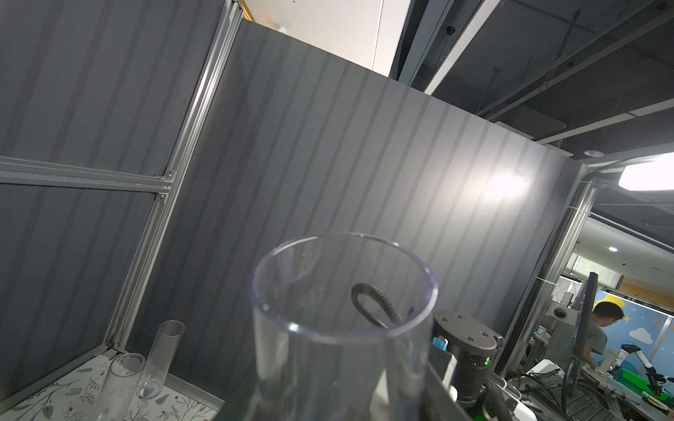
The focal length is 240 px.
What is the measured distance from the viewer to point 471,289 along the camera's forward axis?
2.099ft

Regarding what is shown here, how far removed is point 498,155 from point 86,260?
1023 millimetres

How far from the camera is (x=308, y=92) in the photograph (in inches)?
25.16

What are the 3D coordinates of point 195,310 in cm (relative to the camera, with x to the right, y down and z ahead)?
(-41.2, 27.0, 68.4)

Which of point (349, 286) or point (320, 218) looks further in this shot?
point (320, 218)

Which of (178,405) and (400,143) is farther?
(400,143)

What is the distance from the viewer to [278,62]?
0.64 metres

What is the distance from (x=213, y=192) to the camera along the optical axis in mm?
668

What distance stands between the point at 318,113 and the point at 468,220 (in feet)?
1.59

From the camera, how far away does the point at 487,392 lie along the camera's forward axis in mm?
63

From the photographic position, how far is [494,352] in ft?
0.69

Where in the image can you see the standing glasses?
(160, 350)

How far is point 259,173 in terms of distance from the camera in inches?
25.89

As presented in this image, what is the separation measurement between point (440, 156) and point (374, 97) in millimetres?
229

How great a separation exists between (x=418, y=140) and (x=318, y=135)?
0.27 m

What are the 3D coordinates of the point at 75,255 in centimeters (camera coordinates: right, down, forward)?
(-56.1, 8.9, 50.4)

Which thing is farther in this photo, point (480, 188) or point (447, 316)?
point (480, 188)

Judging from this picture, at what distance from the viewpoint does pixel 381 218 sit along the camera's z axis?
642mm
